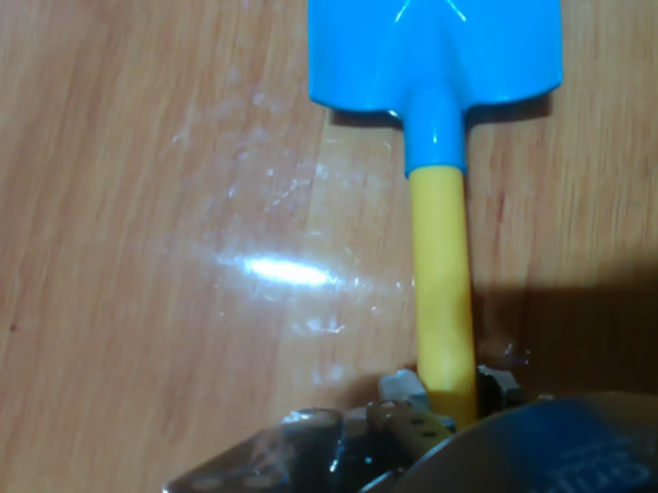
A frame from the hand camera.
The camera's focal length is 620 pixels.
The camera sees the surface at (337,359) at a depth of 27.3cm.
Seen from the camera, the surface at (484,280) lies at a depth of 26.9cm.
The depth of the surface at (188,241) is 28.0cm.
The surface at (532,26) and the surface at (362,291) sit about 12.6cm from each other.
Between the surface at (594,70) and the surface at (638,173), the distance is 4.9cm.
